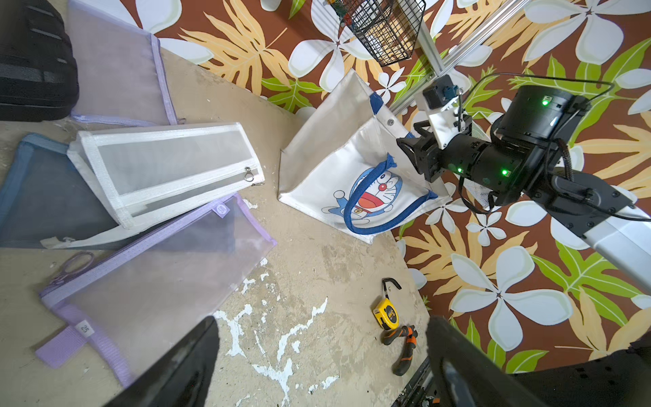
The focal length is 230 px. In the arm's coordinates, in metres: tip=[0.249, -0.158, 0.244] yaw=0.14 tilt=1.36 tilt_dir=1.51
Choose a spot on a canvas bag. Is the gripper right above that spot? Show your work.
Canvas bag: pixel (351, 181)
Spot straight below the gripper: (154, 400)
Gap right in the image ≈ 0.162 m
Gap up in the image ≈ 0.313 m
Image right, in the arm's axes = (cos(yaw), sin(yaw)) = (cos(0.14), sin(0.14)) = (0.990, 0.140)
Image up, in the arm's axes = (-sin(yaw), cos(yaw)) = (-0.140, 0.990)
Move = gap right × image right + gap up × image up = 0.162 × (0.990, 0.140) + 0.313 × (-0.140, 0.990) = (0.117, 0.333) m
Target = tip + move = (0.249, -0.158) + (0.117, 0.333) = (0.366, 0.175) m
Distance to move = √(0.117² + 0.333²) = 0.353 m
Lined up (within 0.02 m)? 0.353 ≥ 0.02, so no
